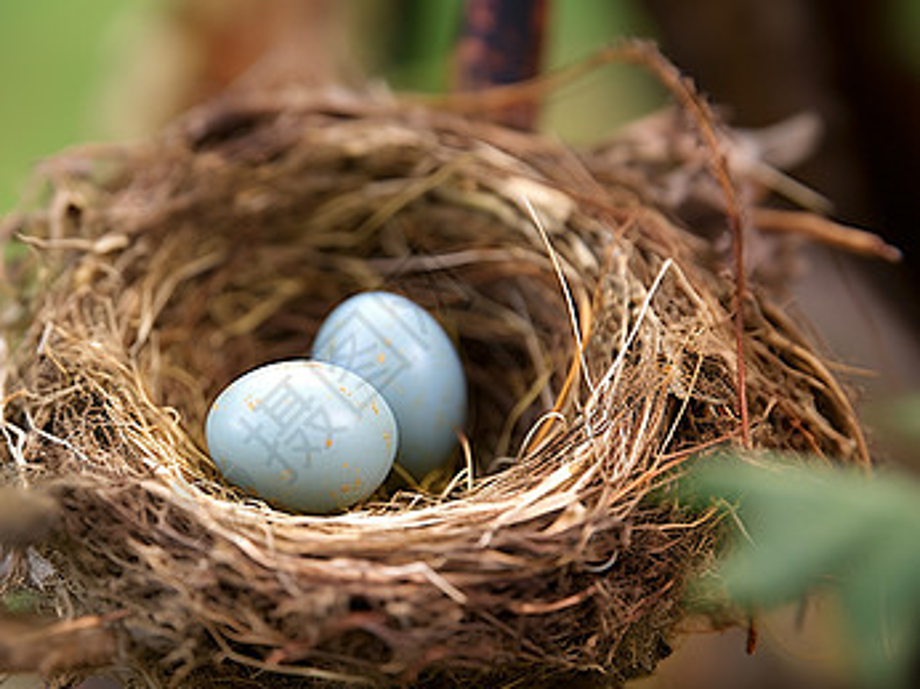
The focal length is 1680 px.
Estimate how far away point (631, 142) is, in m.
0.241
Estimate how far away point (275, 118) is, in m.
0.244
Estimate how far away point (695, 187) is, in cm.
23.0
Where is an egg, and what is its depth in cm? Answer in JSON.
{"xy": [301, 434], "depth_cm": 20.1}
